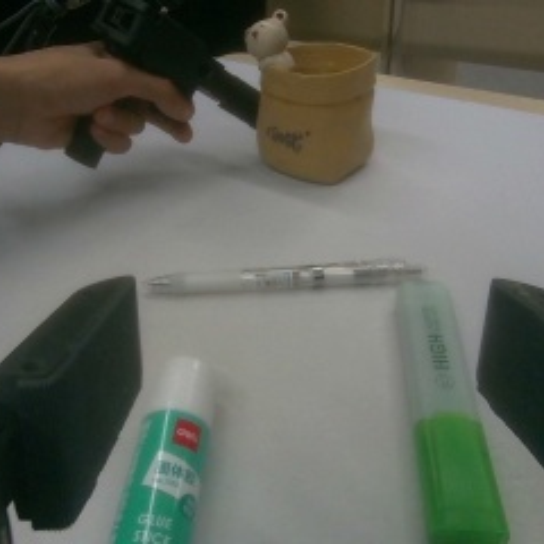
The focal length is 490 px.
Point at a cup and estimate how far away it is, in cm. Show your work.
Position in the image: (313, 128)
Opposite edges: (313, 180), (318, 44)
Apparent size = sqrt((318 - 313)**2 + (180 - 44)**2) = 136 px
Physical size ~ 9.5 cm
Distance = focal length * physical size / apparent size = 490 * 9.5 / 136 = 34.2 cm
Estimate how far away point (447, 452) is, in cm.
16.5
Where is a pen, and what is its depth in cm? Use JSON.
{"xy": [377, 270], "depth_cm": 26.5}
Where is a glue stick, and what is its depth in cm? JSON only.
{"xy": [159, 499], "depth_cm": 15.1}
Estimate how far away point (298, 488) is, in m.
0.18
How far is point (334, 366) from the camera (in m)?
0.22
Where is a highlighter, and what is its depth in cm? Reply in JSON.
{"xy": [456, 477], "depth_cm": 15.8}
